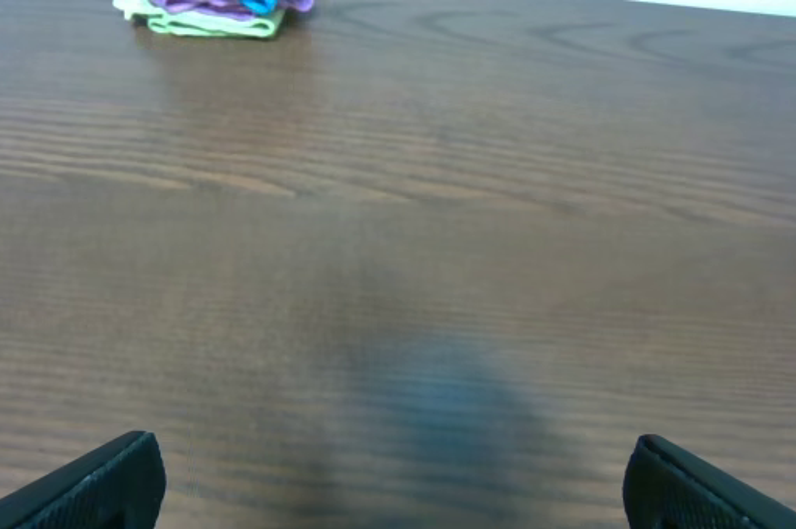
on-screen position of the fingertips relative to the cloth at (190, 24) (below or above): below
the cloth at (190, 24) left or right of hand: left
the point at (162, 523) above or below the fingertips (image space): below
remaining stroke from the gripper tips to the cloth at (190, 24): 38.7 centimeters
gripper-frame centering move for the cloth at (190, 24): left by 16.2 centimeters, then up by 8.0 centimeters
